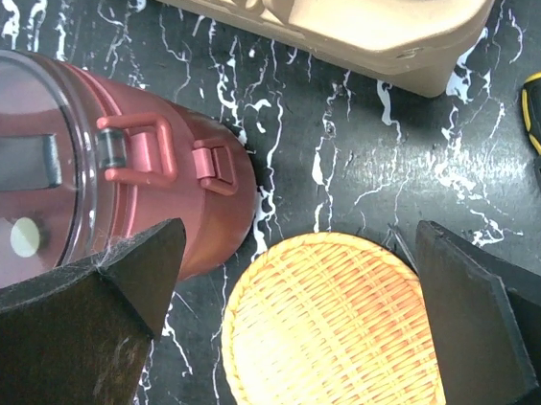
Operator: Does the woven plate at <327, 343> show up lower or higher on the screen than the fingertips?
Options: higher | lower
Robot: lower
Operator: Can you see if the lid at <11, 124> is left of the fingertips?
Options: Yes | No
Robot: Yes
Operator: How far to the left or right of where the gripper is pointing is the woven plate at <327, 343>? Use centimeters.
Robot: right 1.5 cm
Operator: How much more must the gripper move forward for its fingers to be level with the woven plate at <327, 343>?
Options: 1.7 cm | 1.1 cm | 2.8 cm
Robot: 2.8 cm
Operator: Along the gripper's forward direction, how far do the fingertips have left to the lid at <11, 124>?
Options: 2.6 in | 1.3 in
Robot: 2.6 in
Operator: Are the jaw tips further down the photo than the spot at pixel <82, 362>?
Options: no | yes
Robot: no
